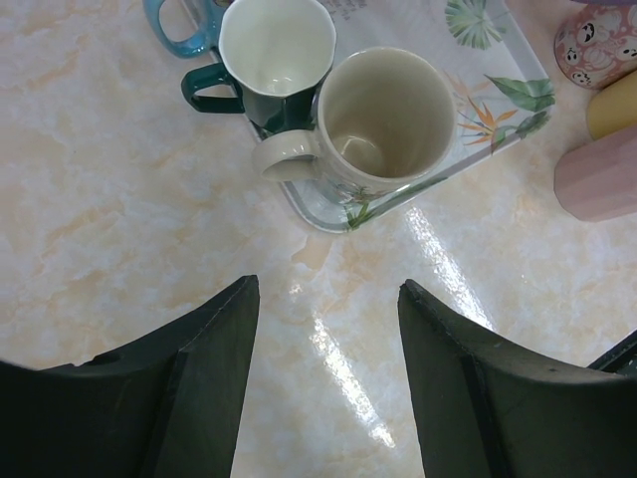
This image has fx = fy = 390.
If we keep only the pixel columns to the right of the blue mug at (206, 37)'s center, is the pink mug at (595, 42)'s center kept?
Yes.
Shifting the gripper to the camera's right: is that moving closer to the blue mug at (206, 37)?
No.
